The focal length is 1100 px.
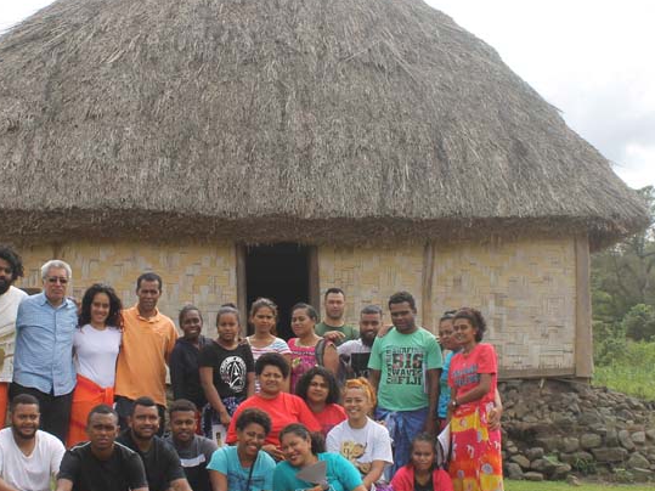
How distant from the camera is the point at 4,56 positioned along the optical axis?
11.1m

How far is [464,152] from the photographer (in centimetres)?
1042

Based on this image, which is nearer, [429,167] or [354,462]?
[354,462]

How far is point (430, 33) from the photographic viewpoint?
12.0 meters

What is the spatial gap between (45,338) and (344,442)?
176cm

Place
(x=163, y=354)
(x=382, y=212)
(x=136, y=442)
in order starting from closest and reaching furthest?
(x=136, y=442) < (x=163, y=354) < (x=382, y=212)

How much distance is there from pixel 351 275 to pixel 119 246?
7.05ft

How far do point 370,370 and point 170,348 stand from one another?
1.20 meters

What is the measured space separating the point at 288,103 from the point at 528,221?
97.7 inches

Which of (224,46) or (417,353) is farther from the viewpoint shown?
(224,46)

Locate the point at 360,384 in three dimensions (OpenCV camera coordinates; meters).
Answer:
(0.17, 0.75, 5.95)

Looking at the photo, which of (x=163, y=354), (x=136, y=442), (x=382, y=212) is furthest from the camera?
(x=382, y=212)

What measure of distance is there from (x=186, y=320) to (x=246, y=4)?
582 centimetres

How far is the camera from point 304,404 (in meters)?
6.14

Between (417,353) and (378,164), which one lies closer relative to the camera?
(417,353)

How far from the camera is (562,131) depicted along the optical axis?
1146 centimetres

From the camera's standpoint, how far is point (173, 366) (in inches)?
254

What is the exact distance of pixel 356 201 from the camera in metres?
9.80

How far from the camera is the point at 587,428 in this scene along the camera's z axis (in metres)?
10.1

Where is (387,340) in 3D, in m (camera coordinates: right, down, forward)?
(0.35, 0.57, 6.62)

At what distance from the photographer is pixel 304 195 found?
9.71m

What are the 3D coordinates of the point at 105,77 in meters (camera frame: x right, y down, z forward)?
(-2.12, -1.61, 10.42)

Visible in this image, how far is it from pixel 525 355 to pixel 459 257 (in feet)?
3.68
